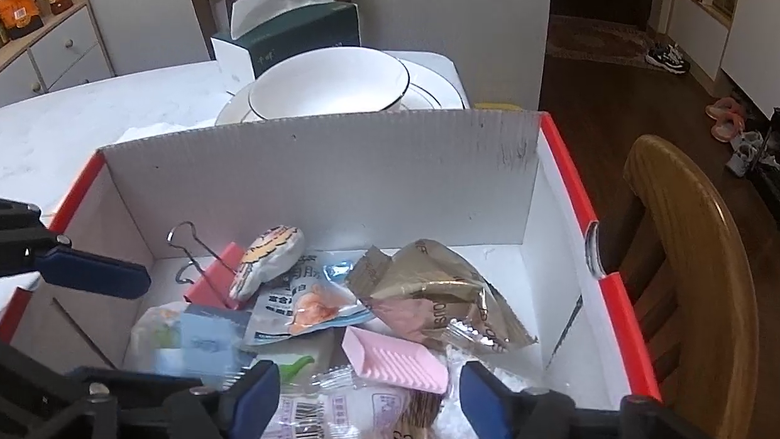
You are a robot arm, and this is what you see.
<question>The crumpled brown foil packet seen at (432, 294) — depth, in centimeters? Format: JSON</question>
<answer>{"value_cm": 22.3}</answer>
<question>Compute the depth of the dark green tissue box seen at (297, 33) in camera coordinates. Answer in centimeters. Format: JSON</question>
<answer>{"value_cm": 44.4}</answer>
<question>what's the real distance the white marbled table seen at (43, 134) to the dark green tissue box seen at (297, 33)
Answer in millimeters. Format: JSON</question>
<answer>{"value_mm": 396}</answer>
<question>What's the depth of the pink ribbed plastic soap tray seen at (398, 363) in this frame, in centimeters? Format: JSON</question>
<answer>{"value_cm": 20.8}</answer>
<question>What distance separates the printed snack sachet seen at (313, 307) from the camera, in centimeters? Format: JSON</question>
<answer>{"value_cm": 25.8}</answer>
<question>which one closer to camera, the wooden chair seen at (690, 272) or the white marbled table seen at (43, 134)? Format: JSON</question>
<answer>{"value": "wooden chair"}</answer>
